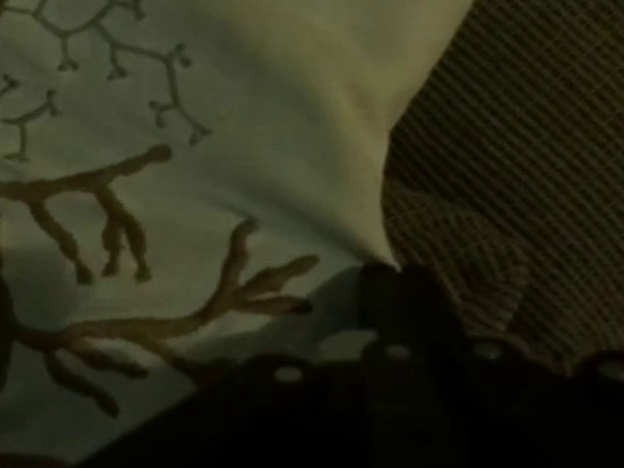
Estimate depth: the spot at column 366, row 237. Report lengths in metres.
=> Around 0.166 metres
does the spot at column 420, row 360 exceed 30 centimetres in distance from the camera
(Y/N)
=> N
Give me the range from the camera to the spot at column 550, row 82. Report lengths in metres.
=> Around 0.358 metres
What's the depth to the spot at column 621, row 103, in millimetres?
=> Around 358 millimetres
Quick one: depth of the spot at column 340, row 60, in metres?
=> Around 0.175 metres
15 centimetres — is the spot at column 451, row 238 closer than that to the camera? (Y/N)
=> N
